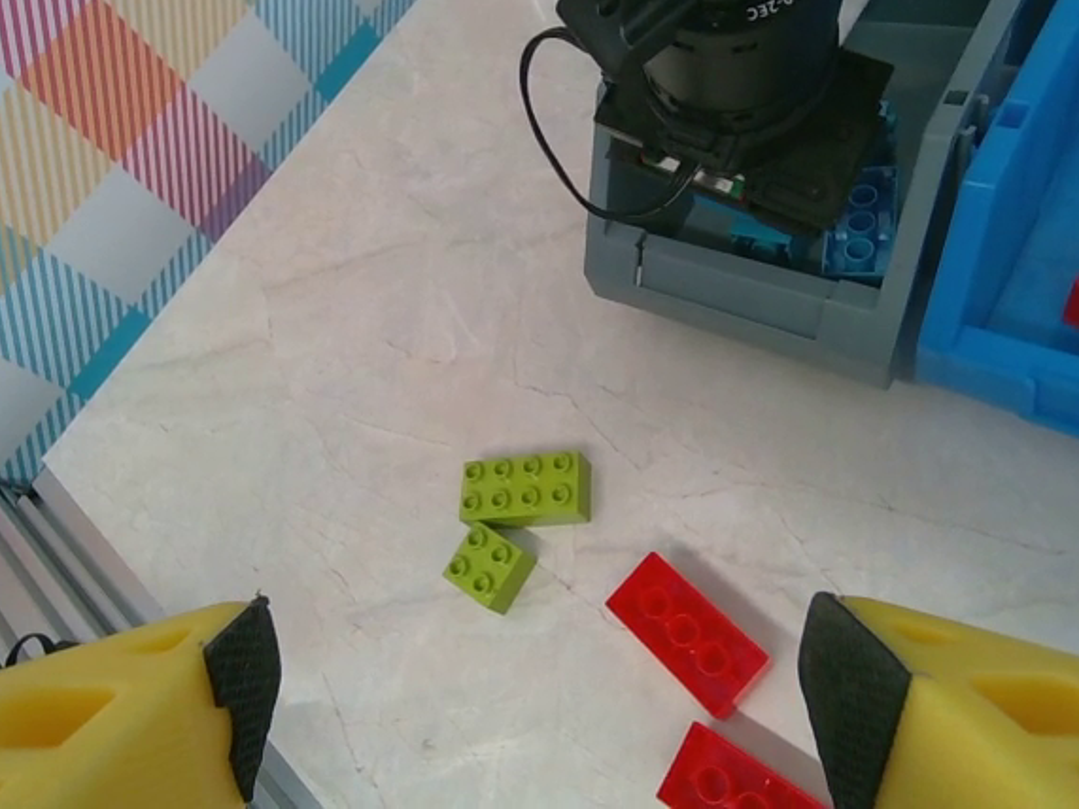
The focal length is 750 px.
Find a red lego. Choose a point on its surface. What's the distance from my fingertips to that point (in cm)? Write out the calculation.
Where the fingertips would meet: at (538, 637), depth ≈ 9.3 cm
Red lego: at (713, 658), depth ≈ 29.7 cm
Ahead = object depth - fingertip depth = 29.7 - 9.3 = 20.4 cm
Right of the fingertips ≈ 7.4 cm
Down from the fingertips ≈ 8.6 cm
Straight-line distance = sqrt(ahead^2 + right^2 + down^2) = sqrt(20.4^2 + 7.4^2 + 8.6^2) = 23.3 cm
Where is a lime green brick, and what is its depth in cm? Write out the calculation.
Pixel: (541, 488)
Opposite edges: (462, 493), (589, 487)
Apparent size = sqrt((589 - 462)^2 + (493 - 487)^2) = 127 px
Physical size ≈ 6.6 cm
Depth = focal length * physical size / apparent size = 750 * 6.6 / 127 = 39.0 cm
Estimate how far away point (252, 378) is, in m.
0.515
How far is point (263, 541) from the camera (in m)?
0.443
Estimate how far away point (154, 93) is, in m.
0.593
